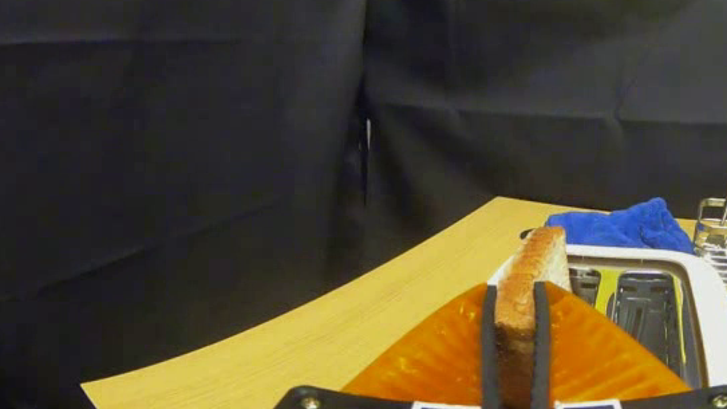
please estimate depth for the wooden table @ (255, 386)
I'd say 334 mm.

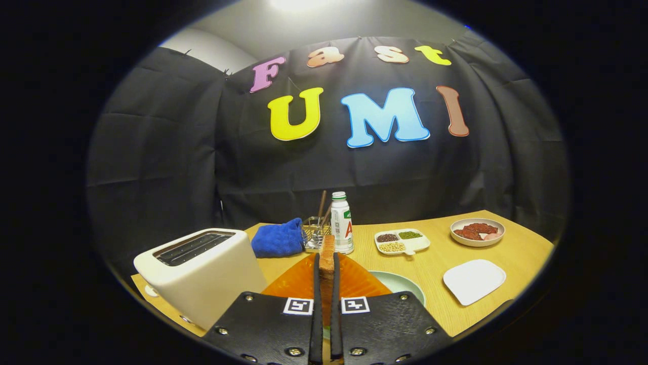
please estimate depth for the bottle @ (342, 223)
I'd say 441 mm.

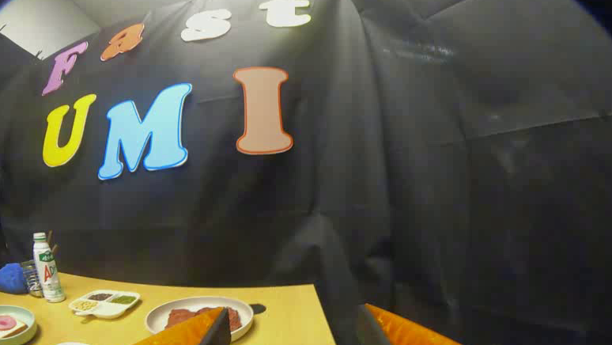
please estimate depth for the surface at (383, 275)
I'd say 648 mm.

